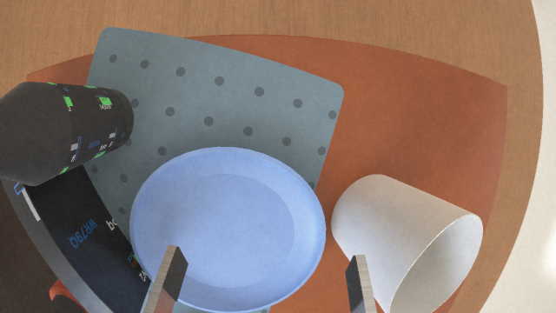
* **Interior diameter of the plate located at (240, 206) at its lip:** 18.5 centimetres
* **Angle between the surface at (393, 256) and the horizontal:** 88 degrees
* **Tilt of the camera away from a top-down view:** 16 degrees
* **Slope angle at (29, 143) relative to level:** 62 degrees
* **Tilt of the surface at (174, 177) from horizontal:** 30 degrees
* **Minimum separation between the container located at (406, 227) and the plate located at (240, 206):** 1.3 centimetres
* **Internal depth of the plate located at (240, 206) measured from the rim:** 1.8 centimetres
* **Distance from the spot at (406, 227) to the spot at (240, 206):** 14.5 centimetres
